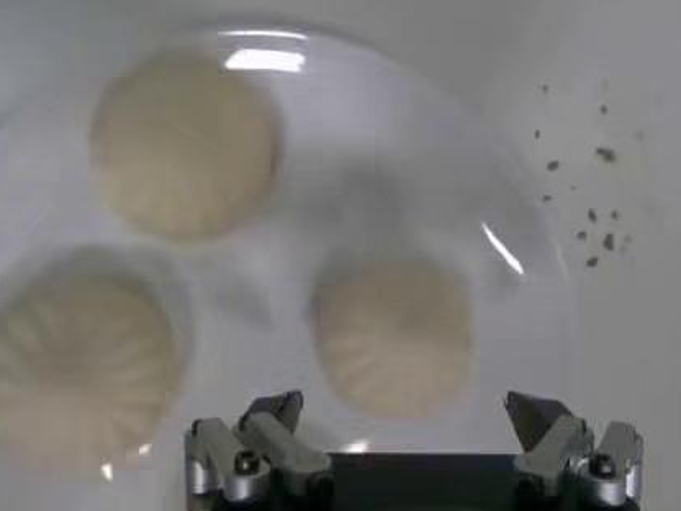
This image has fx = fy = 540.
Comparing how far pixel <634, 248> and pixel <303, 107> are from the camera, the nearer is pixel <303, 107>.
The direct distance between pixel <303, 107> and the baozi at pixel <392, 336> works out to 0.13 m.
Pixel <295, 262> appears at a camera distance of 0.28 m.
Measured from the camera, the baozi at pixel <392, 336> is 0.29 m away.
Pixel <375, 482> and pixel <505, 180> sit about 0.19 m from each other.
